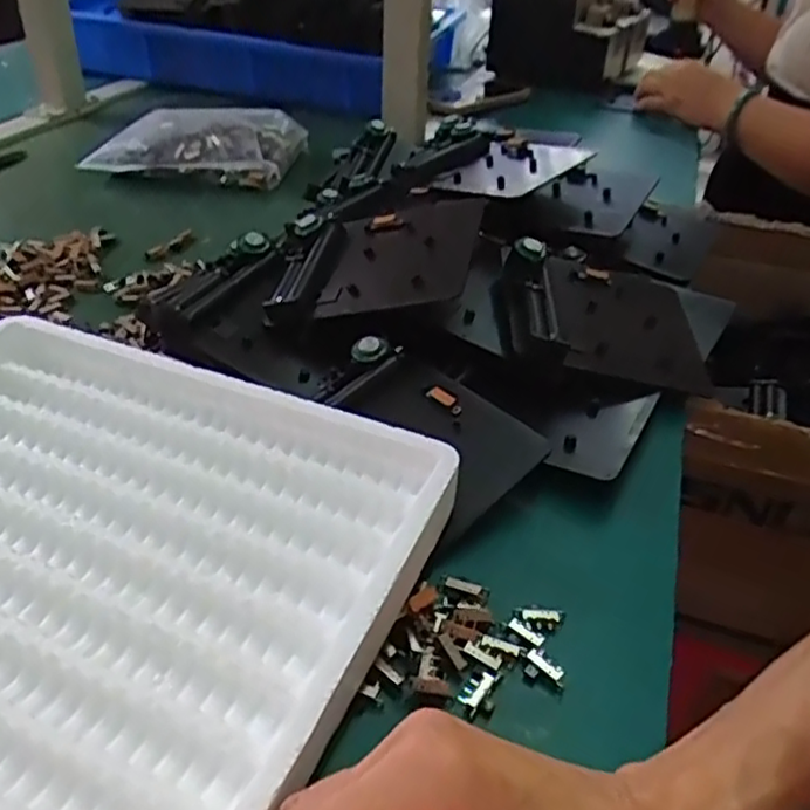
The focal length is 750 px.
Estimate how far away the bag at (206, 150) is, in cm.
79.6
